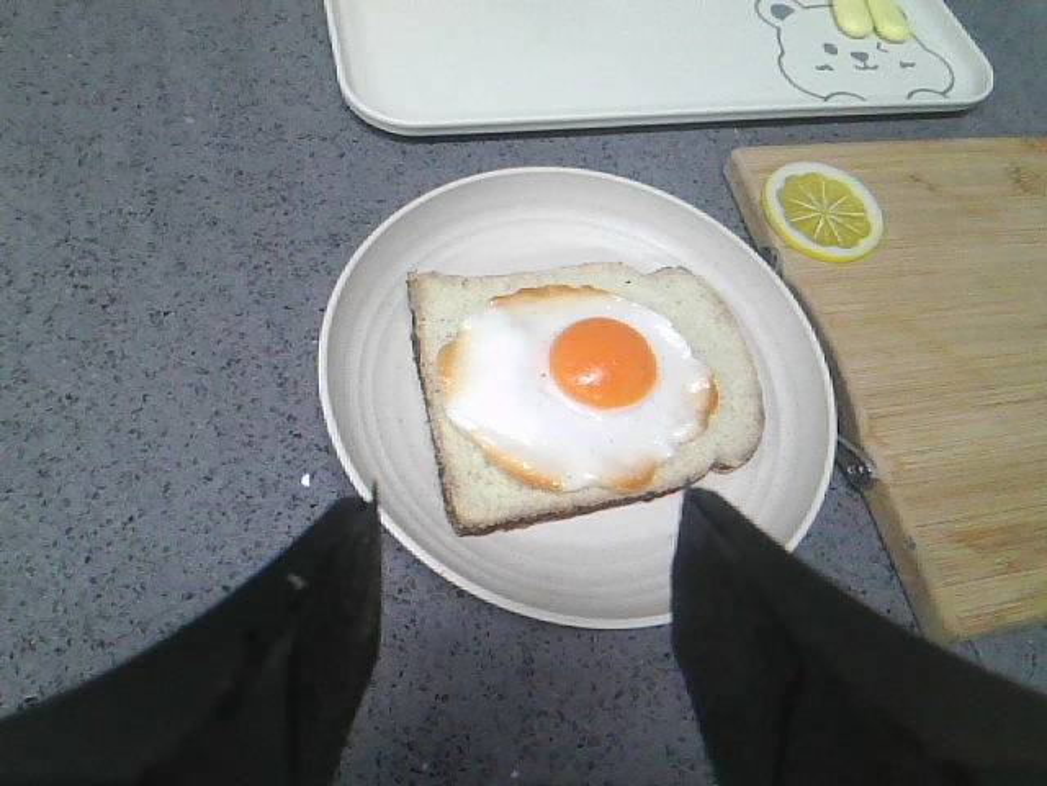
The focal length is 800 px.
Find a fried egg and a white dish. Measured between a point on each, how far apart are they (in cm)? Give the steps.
Fried egg: at (576, 385), depth: about 29.8 cm
White dish: at (591, 572), depth: about 28.5 cm
Offset in the image plane: about 6.6 cm
Depth offset = 29.8 - 28.5 = 1.3 cm
Distance = sqrt(offset in the image plane^2 + depth offset^2) = sqrt(6.6^2 + 1.3^2) = 6.7 cm
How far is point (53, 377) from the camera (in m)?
0.293
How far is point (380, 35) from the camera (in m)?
0.418
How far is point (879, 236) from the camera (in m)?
0.379
